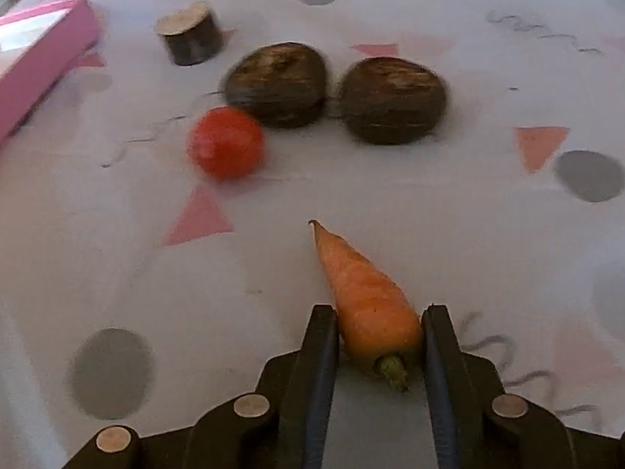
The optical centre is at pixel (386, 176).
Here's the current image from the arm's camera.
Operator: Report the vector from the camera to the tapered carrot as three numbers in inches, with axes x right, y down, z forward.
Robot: (0.0, 1.2, 4.2)
